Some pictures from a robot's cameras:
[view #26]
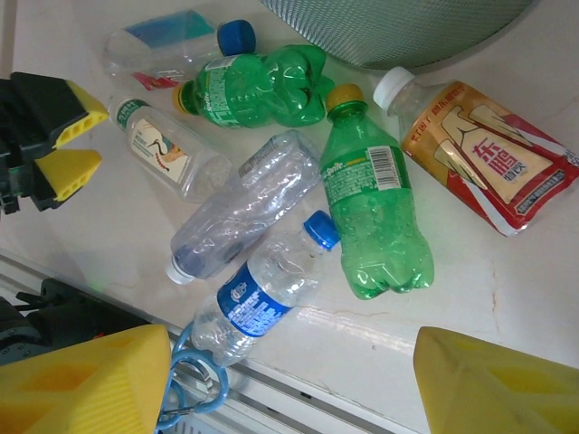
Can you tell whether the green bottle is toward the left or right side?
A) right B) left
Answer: A
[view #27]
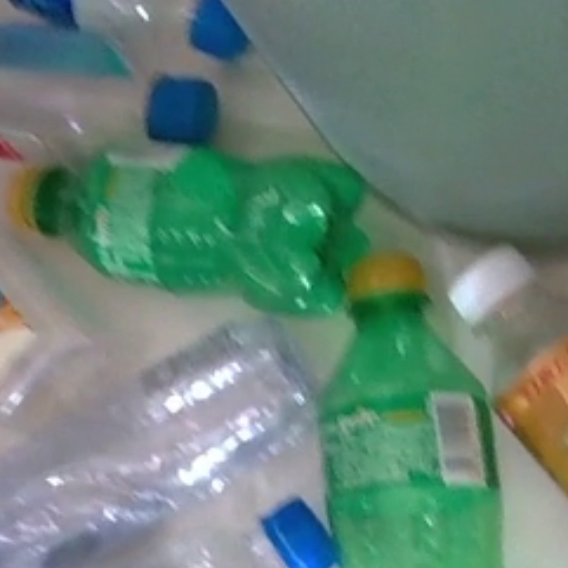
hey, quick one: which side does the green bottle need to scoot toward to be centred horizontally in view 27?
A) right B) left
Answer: A
